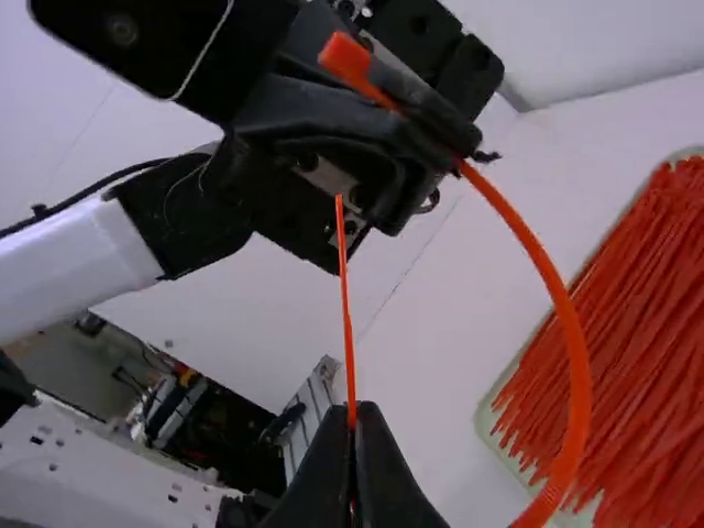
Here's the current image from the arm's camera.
**Tell me the distance from the viewpoint to the point at x=486, y=149.
[A] 33.5 in
[B] 18.5 in**
A

**Tell me the distance from the viewpoint to the point at x=215, y=376.
[A] 46.9 in
[B] 32.4 in**
B

**Tell me the distance from the viewpoint to the point at x=311, y=274.
[A] 32.5 in
[B] 17.5 in**
A

**Tell me the distance from the viewpoint to the point at x=207, y=262.
[A] 9.3 in
[B] 33.9 in
[C] 64.7 in
[D] 17.7 in**
A

**Tell me the distance from the viewpoint to the point at x=235, y=315.
[A] 31.8 in
[B] 79.5 in
[C] 50.3 in
[D] 125.7 in**
A

